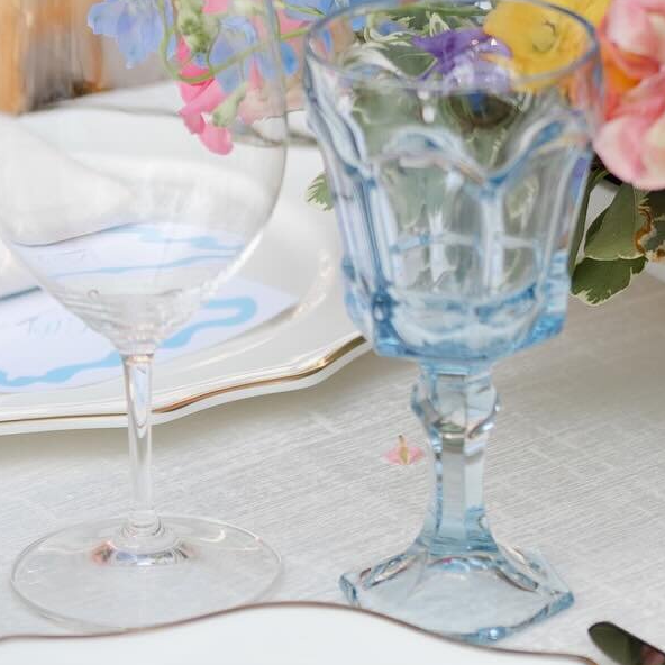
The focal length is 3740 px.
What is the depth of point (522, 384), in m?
1.13
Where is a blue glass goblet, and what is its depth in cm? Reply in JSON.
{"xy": [455, 252], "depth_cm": 94.4}
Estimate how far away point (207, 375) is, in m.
1.11
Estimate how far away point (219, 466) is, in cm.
108.1
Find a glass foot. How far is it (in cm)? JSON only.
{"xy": [142, 573], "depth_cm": 101.6}
